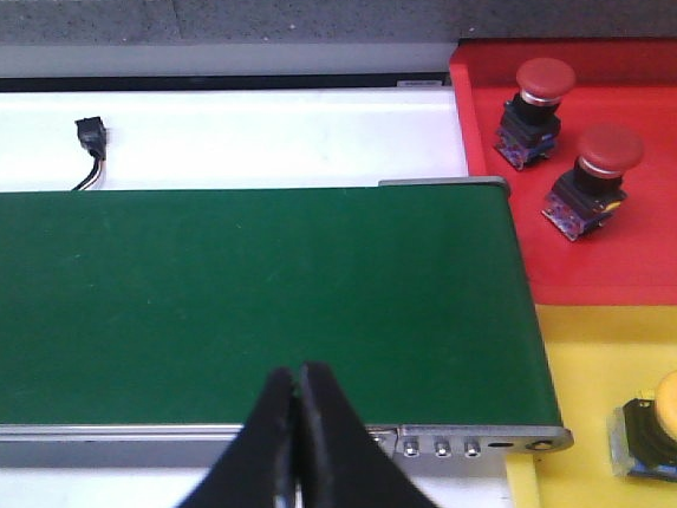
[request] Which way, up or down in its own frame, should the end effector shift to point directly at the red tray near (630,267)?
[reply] down
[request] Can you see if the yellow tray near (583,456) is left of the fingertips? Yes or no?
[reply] no
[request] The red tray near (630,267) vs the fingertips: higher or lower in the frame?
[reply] higher
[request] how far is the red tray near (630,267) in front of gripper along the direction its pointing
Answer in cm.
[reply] around 26.5 cm
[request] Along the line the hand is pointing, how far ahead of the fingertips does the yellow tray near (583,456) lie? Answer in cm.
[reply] around 16.6 cm
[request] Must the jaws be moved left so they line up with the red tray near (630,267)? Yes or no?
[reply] no
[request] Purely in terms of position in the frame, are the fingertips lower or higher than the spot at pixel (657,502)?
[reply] higher
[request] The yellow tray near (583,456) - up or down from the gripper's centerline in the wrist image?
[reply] down
